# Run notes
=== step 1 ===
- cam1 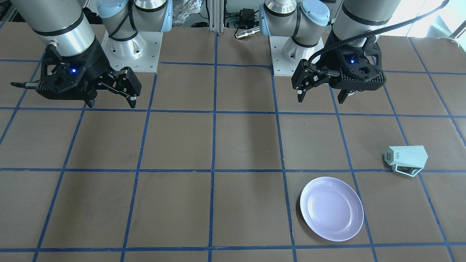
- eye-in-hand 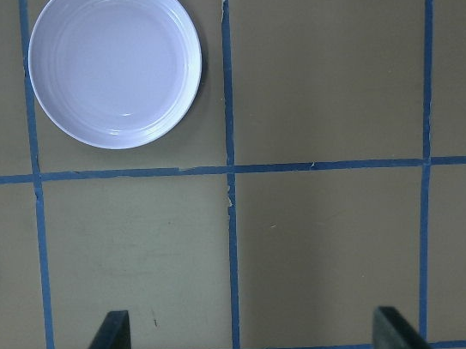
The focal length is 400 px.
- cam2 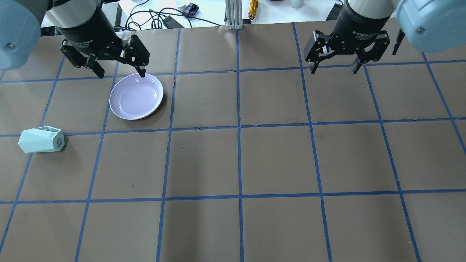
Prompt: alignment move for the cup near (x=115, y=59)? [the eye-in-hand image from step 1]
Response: 139 mm left, 161 mm up.

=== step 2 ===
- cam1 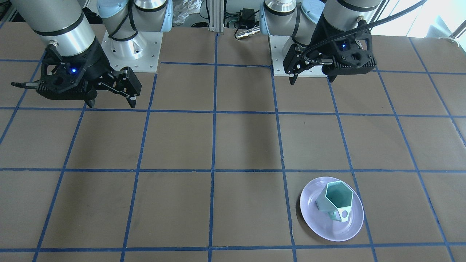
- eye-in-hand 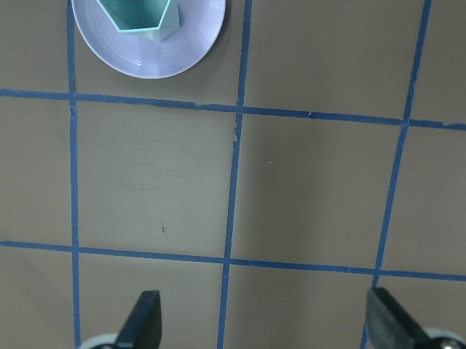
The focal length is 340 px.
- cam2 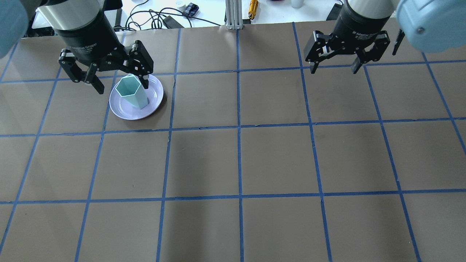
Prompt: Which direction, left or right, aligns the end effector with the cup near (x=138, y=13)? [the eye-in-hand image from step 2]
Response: Left.

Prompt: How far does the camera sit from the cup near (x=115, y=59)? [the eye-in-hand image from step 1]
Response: Approx. 481 mm.

